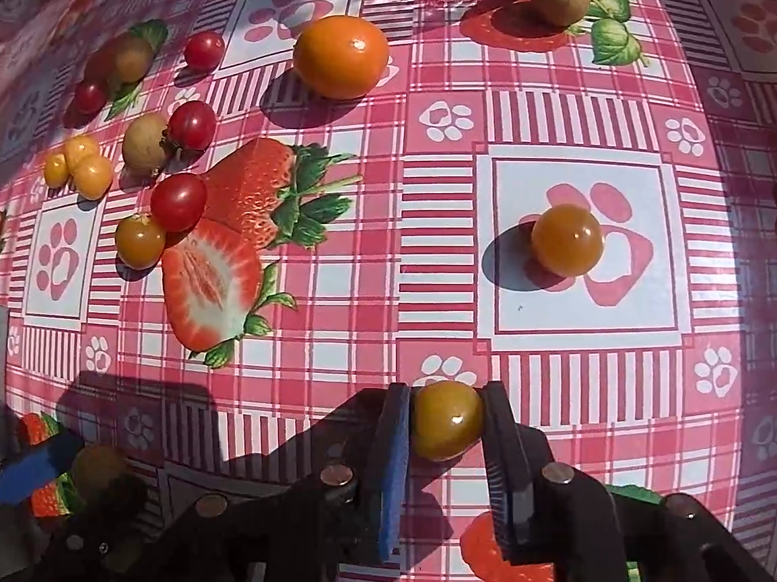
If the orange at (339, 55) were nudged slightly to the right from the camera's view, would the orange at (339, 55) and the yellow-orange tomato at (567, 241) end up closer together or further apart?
Closer together.
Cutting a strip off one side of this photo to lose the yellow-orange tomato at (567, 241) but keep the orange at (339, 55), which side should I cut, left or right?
Right.
